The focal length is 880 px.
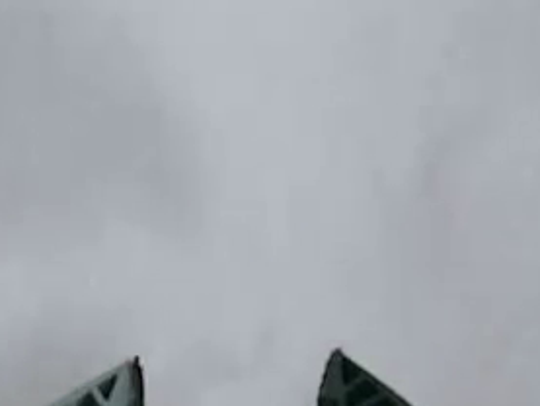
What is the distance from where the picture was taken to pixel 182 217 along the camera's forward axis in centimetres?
14.7

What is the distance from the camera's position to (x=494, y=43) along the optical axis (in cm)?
15.3

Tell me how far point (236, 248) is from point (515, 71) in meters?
0.055

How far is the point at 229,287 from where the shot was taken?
0.492 feet

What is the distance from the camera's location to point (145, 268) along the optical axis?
0.147 meters

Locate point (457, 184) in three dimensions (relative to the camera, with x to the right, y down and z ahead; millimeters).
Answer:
(32, -3, 155)

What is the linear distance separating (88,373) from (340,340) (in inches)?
1.71

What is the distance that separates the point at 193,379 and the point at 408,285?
4.0 cm

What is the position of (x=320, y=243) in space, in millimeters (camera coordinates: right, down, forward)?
(9, 7, 152)

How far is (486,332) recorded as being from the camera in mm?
160

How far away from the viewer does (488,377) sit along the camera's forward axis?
16.1 centimetres

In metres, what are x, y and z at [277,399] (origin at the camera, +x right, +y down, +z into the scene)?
(0.001, 0.034, 0.154)

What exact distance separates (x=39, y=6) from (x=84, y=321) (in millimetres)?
52

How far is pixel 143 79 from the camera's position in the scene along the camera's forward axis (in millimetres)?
143

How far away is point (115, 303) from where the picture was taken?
14.7 cm

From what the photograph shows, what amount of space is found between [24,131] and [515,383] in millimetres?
96

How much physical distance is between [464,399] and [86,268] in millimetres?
71

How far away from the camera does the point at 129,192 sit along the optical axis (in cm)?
14.5
